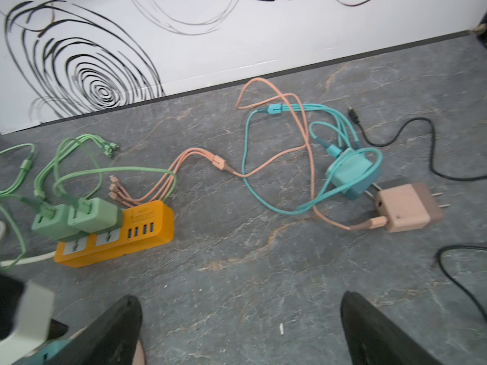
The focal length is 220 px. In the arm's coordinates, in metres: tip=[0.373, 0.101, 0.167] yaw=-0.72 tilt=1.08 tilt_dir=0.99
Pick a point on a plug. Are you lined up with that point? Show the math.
Plug: at (406, 203)
Going straight down, the gripper lands at: (275, 321)
Gap right in the image ~ 0.146 m
Gap up in the image ~ 0.094 m
Image right, in the arm's axes = (cos(yaw), sin(yaw)) = (cos(-0.72), sin(-0.72)) = (0.752, -0.659)
Image up, in the arm's axes = (-sin(yaw), cos(yaw)) = (0.659, 0.752)
Move = gap right * image right + gap up * image up = 0.146 * (0.752, -0.659) + 0.094 * (0.659, 0.752) = (0.172, -0.026) m
Target = tip + move = (0.373, 0.101) + (0.172, -0.026) = (0.545, 0.075) m
Distance to move = sqrt(0.172**2 + (-0.026)**2) = 0.174 m
Lined up (within 0.02 m)? 0.174 >= 0.02, so no
